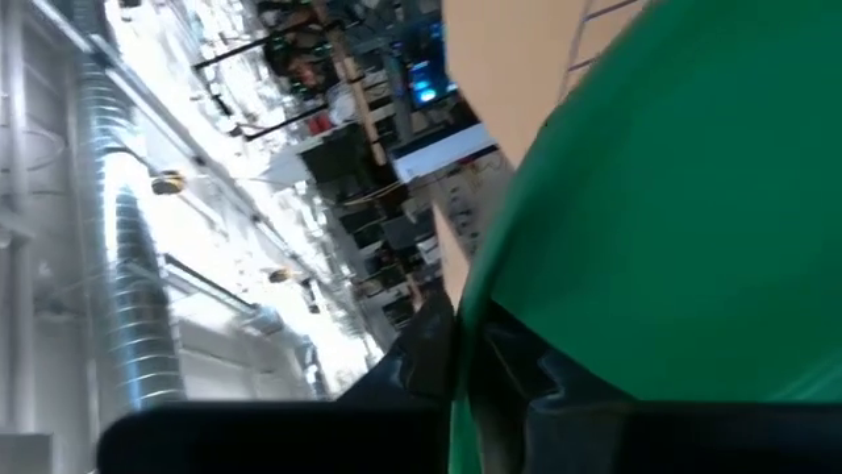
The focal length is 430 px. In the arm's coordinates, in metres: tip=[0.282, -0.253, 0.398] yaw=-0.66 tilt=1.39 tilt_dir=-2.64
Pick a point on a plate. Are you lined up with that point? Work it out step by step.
Plate: pixel (683, 224)
Spot straight below the gripper: (798, 149)
Gap right in the picture ≈ 0.008 m, ignoring height (the point only appears left of the landing spot because of the viewpoint)
Gap up in the picture ≈ -0.013 m
Picture right, in the arm's axes = (cos(yaw), sin(yaw)) = (cos(-0.66), sin(-0.66)) = (0.790, -0.613)
Picture up, in the arm's axes = (-sin(yaw), cos(yaw)) = (0.613, 0.790)
Move = gap right * picture right + gap up * picture up = 0.008 * (0.790, -0.613) + (-0.013) * (0.613, 0.790) = (-0.002, -0.015) m
Target = tip + move = (0.282, -0.253) + (-0.002, -0.015) = (0.280, -0.268) m
Distance to move = sqrt((-0.002)^2 + (-0.015)^2) = 0.015 m
Lined up (within 0.02 m)? 0.015 < 0.02, so yes
